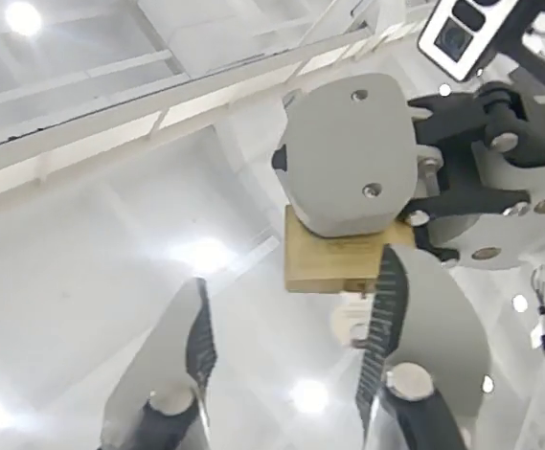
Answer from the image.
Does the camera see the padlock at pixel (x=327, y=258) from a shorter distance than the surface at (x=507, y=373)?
Yep.
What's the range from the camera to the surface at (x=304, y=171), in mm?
164 millimeters.
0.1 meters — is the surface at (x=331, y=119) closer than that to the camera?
Nope.
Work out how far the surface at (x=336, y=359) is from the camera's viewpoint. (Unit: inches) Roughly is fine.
141 inches.
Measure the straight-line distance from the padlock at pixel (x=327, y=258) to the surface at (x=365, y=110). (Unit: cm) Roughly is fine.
5 centimeters.
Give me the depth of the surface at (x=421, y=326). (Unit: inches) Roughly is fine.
4 inches.
